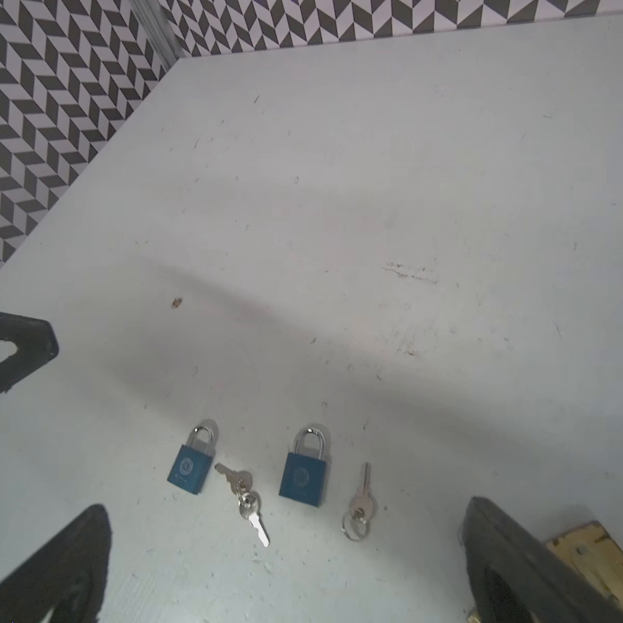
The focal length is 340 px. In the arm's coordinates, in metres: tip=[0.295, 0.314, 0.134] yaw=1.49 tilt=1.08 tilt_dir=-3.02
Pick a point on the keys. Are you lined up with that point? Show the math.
Keys: pixel (361, 504)
Going straight down, the gripper lands at: (354, 550)
Error right in the picture ≈ 0.006 m
Error up in the picture ≈ 0.021 m
Picture right, in the arm's axes = (cos(yaw), sin(yaw)) = (cos(1.49), sin(1.49)) = (0.081, 0.997)
Picture up, in the arm's axes = (-sin(yaw), cos(yaw)) = (-0.997, 0.081)
Move = error right · picture right + error up · picture up = 0.006 · (0.081, 0.997) + 0.021 · (-0.997, 0.081) = (-0.020, 0.008) m
Goal = tip + move = (0.295, 0.314) + (-0.020, 0.008) = (0.275, 0.322) m
Distance to move = √((-0.020)² + 0.008²) = 0.022 m
Lined up (within 0.02 m)? 0.022 ≥ 0.02, so no
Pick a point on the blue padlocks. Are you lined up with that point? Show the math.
Blue padlocks: pixel (188, 474)
Going straight down, the gripper lands at: (354, 550)
Error right in the picture ≈ -0.104 m
Error up in the picture ≈ 0.042 m
Picture right, in the arm's axes = (cos(yaw), sin(yaw)) = (cos(1.49), sin(1.49)) = (0.081, 0.997)
Picture up, in the arm's axes = (-sin(yaw), cos(yaw)) = (-0.997, 0.081)
Move = error right · picture right + error up · picture up = -0.104 · (0.081, 0.997) + 0.042 · (-0.997, 0.081) = (-0.050, -0.100) m
Goal = tip + move = (0.295, 0.314) + (-0.050, -0.100) = (0.245, 0.214) m
Distance to move = √((-0.050)² + (-0.100)²) = 0.112 m
Lined up (within 0.02 m)? 0.112 ≥ 0.02, so no
